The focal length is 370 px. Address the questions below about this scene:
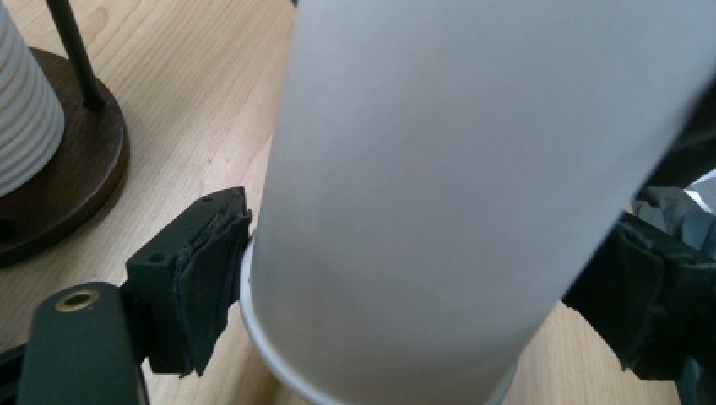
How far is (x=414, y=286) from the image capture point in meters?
0.061

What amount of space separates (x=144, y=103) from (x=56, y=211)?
0.232ft

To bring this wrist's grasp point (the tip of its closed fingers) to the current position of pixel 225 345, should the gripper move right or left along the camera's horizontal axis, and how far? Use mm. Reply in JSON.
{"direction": "left", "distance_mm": 61}

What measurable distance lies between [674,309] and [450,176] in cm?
5.1

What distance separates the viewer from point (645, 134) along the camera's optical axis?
49mm

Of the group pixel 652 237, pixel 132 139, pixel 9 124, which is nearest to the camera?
pixel 652 237

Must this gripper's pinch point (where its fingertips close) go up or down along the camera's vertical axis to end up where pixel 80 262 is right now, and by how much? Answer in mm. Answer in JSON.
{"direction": "down", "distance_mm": 21}

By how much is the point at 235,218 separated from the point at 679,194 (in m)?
0.367

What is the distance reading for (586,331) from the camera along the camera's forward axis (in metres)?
0.188

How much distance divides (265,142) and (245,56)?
2.55 inches

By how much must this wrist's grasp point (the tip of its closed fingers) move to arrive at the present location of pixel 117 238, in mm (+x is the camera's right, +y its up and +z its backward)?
(-107, -13, -36)

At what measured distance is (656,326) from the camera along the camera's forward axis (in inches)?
2.64

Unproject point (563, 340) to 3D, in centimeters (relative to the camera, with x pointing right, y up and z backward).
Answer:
(10.2, -6.9, -18.2)

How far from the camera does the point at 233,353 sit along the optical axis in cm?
13.9

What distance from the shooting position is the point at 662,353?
0.069 metres

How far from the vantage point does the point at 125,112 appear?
17.7 cm

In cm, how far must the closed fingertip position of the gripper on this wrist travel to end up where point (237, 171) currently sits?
9.7

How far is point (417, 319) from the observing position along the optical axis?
0.065 m

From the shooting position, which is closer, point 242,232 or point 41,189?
point 242,232

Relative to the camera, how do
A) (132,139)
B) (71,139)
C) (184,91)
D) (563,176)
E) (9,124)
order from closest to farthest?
1. (563,176)
2. (9,124)
3. (71,139)
4. (132,139)
5. (184,91)

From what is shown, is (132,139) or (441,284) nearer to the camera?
(441,284)

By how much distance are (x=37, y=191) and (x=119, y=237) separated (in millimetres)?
32

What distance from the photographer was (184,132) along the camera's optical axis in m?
0.180

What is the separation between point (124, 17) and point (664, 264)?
26.3 centimetres

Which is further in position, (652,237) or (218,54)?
(218,54)

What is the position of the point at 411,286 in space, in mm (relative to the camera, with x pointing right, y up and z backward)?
(9, -14, -61)

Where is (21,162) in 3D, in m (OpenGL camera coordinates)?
(-0.122, 0.014, -0.131)
